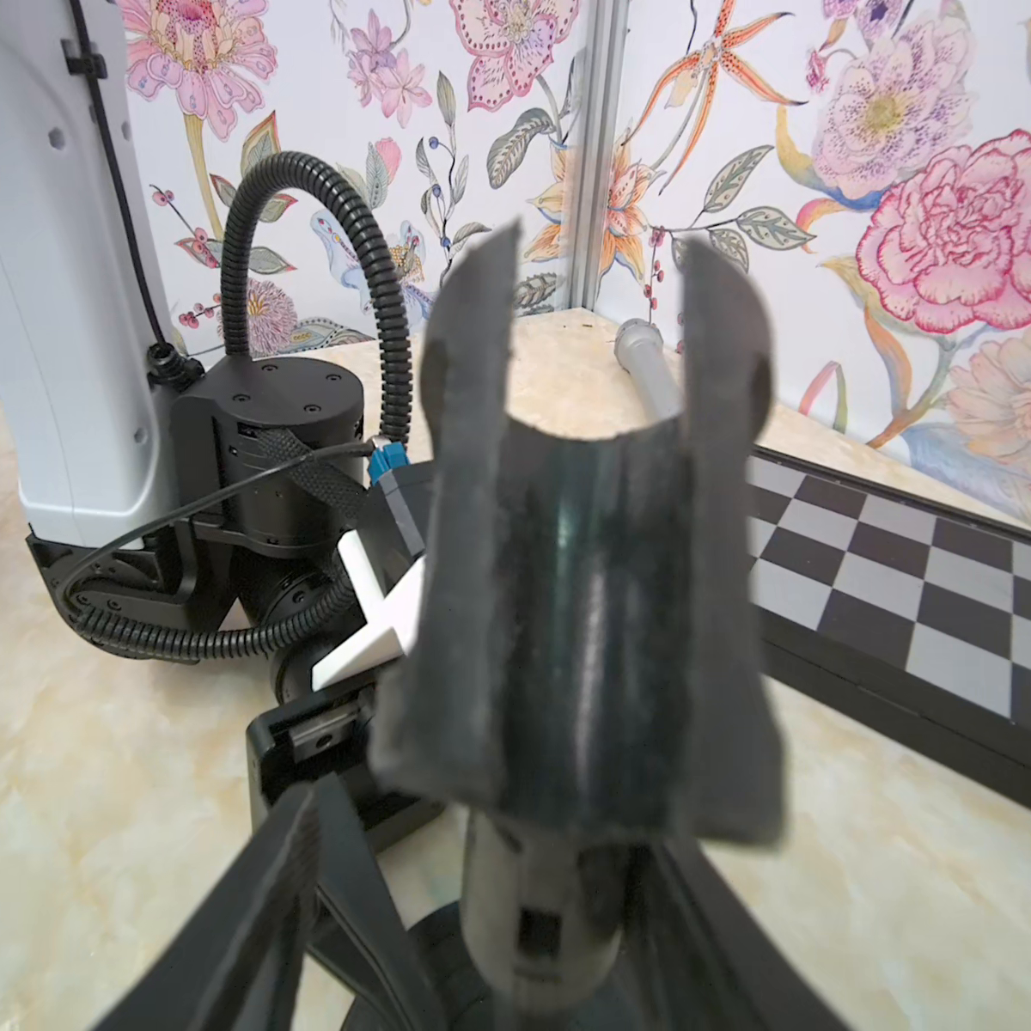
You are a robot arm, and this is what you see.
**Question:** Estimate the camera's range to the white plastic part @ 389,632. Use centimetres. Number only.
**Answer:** 16.5

